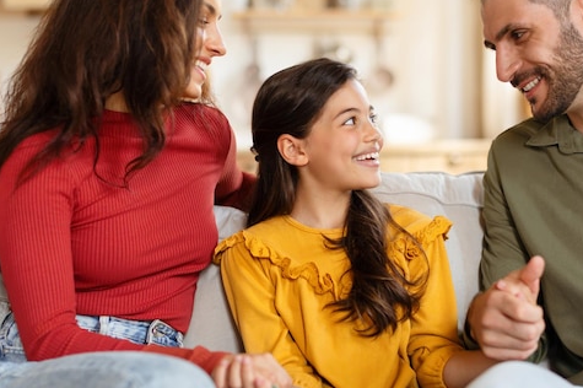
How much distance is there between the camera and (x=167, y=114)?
1.75 meters

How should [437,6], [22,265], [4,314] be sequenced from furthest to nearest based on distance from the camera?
1. [437,6]
2. [4,314]
3. [22,265]

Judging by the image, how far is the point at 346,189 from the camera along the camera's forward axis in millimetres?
1900

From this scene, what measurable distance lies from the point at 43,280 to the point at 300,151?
2.09 ft

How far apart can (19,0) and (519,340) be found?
4.33m

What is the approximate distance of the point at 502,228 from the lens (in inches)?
72.6

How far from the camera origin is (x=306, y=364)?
176cm

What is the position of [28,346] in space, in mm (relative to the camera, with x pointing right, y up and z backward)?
(-427, -248, -1519)

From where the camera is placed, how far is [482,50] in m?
5.38

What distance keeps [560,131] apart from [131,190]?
0.84 m

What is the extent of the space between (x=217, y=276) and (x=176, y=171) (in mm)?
254

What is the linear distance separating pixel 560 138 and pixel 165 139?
0.77 meters

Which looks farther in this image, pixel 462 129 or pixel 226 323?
pixel 462 129

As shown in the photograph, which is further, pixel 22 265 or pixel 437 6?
pixel 437 6

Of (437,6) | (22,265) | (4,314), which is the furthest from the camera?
(437,6)

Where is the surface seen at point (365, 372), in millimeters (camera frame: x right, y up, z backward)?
(139, -337, -1744)

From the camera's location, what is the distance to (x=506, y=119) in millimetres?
5071

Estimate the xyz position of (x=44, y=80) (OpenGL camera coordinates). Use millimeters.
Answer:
(-450, 208, -1694)

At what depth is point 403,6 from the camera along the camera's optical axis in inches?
218

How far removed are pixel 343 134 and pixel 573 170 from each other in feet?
1.51

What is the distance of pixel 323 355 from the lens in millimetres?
1740

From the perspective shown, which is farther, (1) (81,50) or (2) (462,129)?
(2) (462,129)

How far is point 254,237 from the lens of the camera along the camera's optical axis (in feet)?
6.01
